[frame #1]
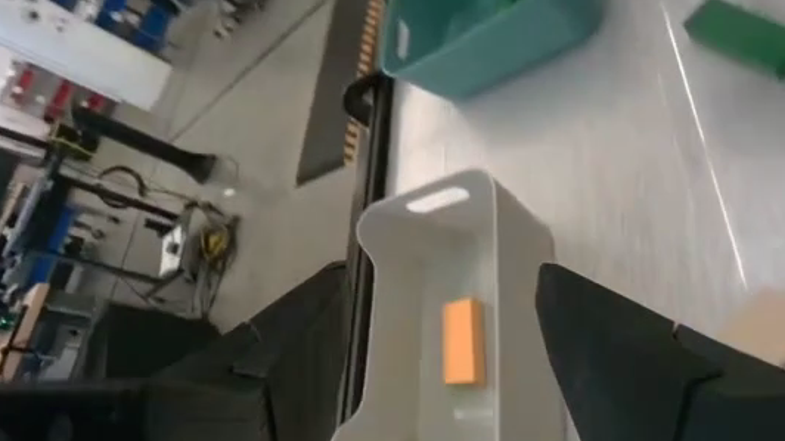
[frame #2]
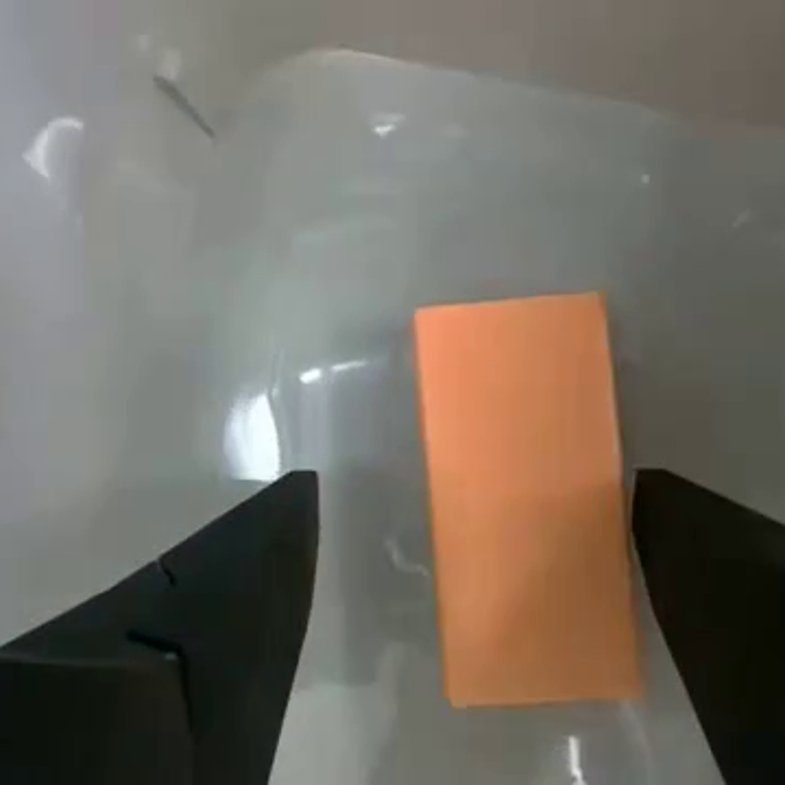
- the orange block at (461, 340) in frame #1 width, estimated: 3.3 cm.
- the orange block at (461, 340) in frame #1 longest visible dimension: 6.4 cm.
